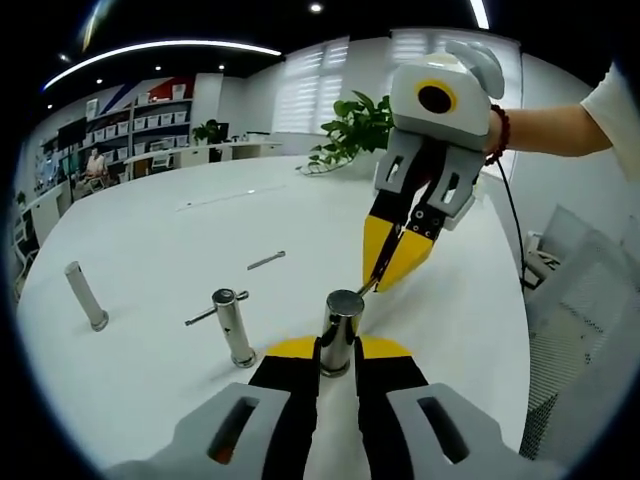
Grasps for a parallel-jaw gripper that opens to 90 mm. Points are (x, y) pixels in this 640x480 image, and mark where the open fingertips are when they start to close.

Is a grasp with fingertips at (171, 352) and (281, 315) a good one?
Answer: Yes

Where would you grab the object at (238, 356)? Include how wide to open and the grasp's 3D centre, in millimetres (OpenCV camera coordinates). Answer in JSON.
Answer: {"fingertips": [[214, 367], [241, 306]], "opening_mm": 50, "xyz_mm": [-64, 54, 107]}

